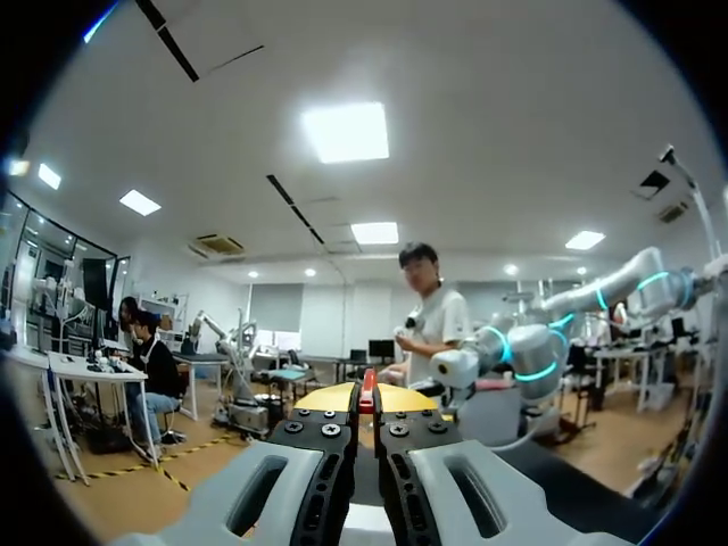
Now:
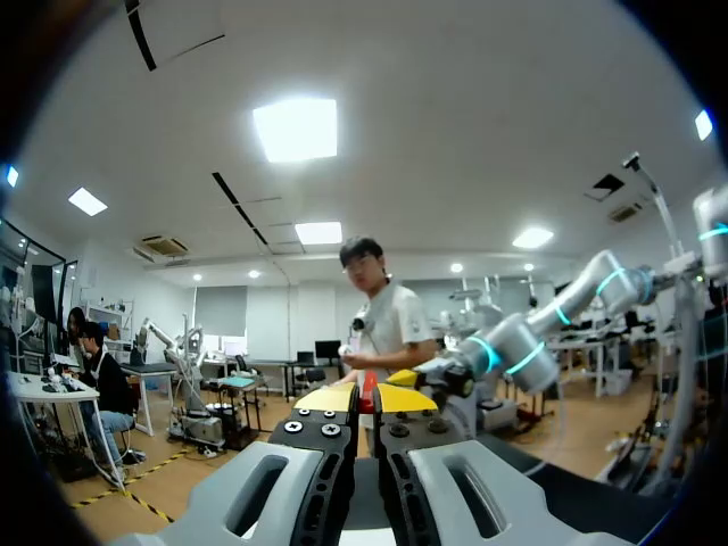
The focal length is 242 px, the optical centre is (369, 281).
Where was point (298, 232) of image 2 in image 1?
[354, 232]
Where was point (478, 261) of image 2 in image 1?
[531, 263]
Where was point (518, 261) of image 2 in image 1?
[570, 264]
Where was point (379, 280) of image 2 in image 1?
[432, 282]
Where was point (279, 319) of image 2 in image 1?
[334, 316]
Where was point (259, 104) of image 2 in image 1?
[304, 109]
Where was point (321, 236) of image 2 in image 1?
[377, 236]
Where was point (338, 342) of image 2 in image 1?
[391, 342]
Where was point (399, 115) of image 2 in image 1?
[447, 116]
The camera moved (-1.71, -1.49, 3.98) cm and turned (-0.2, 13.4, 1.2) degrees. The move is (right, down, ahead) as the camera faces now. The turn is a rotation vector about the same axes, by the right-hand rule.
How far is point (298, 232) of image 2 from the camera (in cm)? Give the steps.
Match in image 1: (354, 232)
Lens distortion: small
Without the rotation = (354, 232) rotated by (0.2, -13.4, -1.2) degrees = (294, 230)
Disparity in x = 294 − 298 = -4 px, too small to triangulate
Depth ≈ 311.2 cm
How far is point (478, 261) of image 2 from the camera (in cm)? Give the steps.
Match in image 1: (531, 263)
Lens distortion: too large to triangulate
Depth ≈ 451.5 cm
